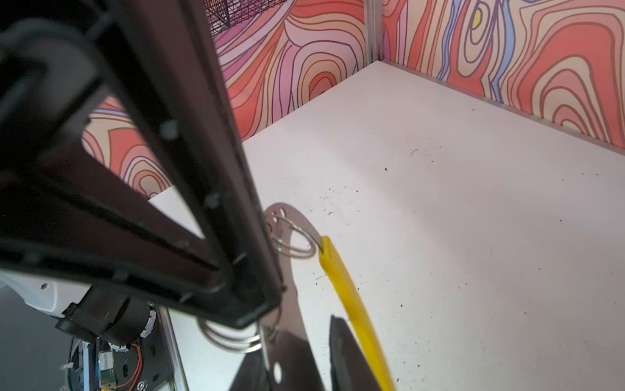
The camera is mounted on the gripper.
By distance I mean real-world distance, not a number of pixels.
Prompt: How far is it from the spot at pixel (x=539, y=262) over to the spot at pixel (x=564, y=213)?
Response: 0.092 metres.

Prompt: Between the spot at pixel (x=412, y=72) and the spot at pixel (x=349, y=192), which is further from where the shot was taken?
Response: The spot at pixel (x=412, y=72).

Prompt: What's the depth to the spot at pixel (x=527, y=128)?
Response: 0.543 metres.

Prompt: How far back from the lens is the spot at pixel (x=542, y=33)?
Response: 0.502 metres.

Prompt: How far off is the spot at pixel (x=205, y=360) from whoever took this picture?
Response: 0.394 metres.

